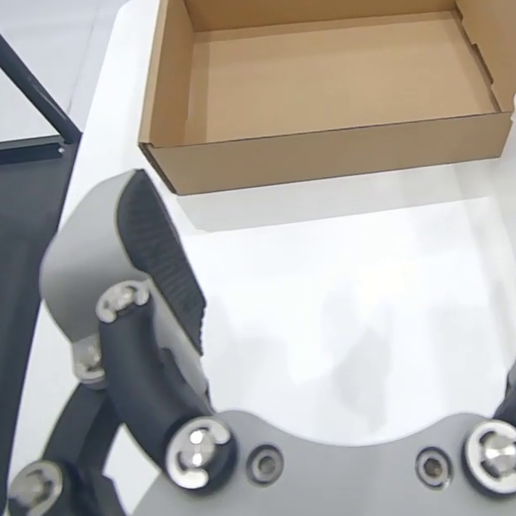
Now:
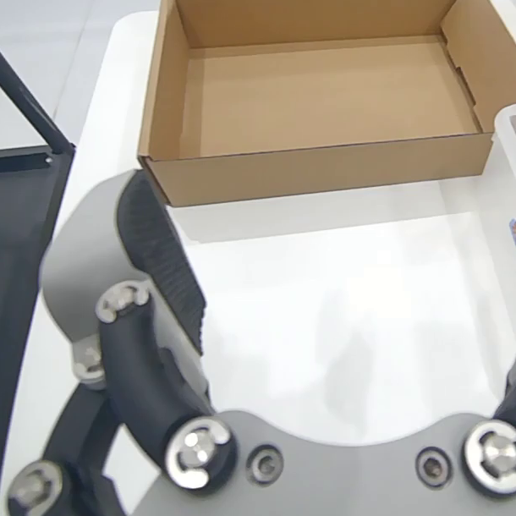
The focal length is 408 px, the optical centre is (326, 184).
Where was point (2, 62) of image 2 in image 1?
[9, 52]
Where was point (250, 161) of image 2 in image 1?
[256, 146]
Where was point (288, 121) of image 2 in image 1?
[296, 104]
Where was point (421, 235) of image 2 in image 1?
[437, 221]
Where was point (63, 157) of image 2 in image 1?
[73, 147]
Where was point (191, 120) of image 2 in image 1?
[197, 106]
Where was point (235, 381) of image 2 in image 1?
[243, 374]
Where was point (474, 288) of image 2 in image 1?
[494, 277]
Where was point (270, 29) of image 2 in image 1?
[276, 9]
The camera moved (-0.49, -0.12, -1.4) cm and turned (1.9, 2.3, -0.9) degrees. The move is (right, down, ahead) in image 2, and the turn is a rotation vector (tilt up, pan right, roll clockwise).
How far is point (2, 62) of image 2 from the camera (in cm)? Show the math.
Match in image 1: (9, 52)
Lens distortion: too large to triangulate
Estimated depth ≈ 45.6 cm
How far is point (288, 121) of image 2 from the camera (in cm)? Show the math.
Match in image 1: (296, 104)
Lens distortion: small
With the camera's turn undone = (296, 104) rotated by (-1.9, -2.3, 0.9) degrees = (281, 117)
Shift in x = 281 - 288 = -7 px, too small to triangulate
Estimated depth ≈ 38.8 cm
